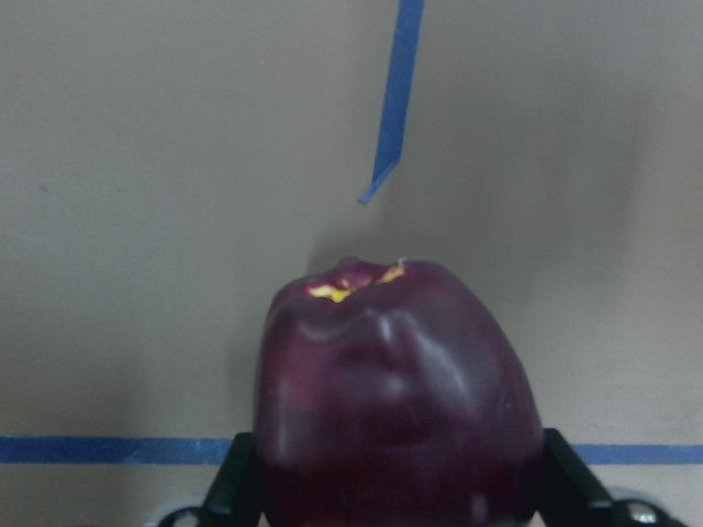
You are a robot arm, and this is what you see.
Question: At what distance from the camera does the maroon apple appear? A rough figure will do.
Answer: Around 0.14 meters

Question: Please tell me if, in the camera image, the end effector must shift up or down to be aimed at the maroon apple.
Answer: Up

